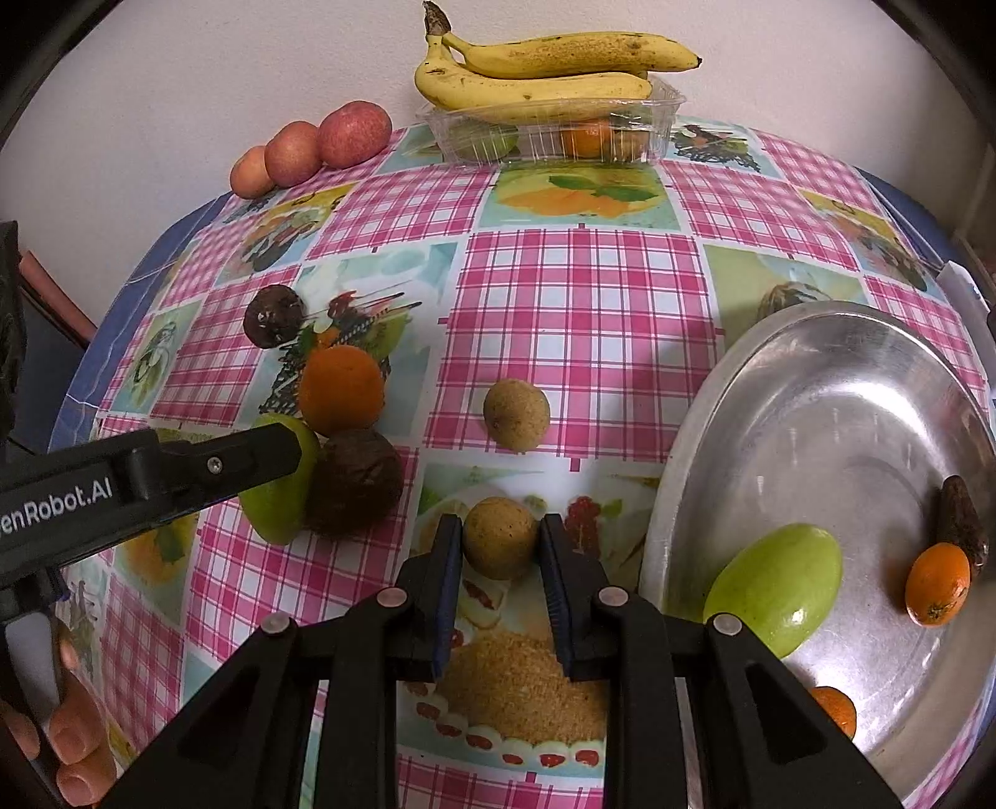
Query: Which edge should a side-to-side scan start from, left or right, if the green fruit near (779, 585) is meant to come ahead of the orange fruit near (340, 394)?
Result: Right
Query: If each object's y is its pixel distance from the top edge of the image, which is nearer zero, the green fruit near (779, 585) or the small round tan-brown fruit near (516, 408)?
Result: The small round tan-brown fruit
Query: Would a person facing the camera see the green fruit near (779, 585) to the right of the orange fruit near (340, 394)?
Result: No
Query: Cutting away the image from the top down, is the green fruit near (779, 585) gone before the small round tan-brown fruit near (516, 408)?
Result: No
